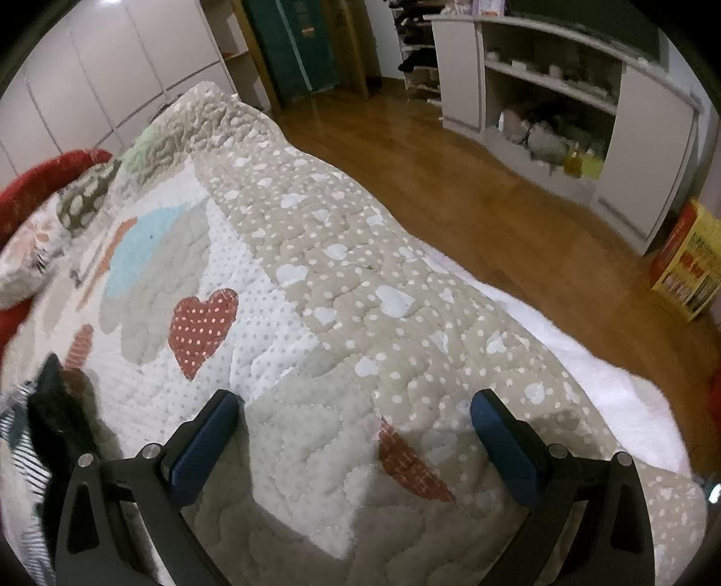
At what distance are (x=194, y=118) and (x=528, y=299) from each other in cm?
80.8

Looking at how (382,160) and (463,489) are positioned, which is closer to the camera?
(463,489)

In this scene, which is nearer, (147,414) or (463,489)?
(463,489)

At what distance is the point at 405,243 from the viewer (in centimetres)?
13.4

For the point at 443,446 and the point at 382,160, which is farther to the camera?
the point at 382,160

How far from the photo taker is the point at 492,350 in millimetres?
98

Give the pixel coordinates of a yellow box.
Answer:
[690,266]

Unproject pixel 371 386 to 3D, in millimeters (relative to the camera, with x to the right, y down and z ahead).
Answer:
(6, 26, 93)

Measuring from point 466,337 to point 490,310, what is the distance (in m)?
0.02

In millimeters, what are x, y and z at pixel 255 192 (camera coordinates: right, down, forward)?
(-69, -81, 169)

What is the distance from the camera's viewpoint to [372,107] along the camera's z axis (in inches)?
61.94

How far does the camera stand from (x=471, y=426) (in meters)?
0.08

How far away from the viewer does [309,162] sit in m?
0.19

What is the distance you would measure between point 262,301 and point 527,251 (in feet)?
2.78

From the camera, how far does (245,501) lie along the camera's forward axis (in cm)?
7.6

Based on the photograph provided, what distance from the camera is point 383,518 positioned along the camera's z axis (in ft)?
0.23

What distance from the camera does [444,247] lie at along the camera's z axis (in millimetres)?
804

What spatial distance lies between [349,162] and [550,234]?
3.063ft
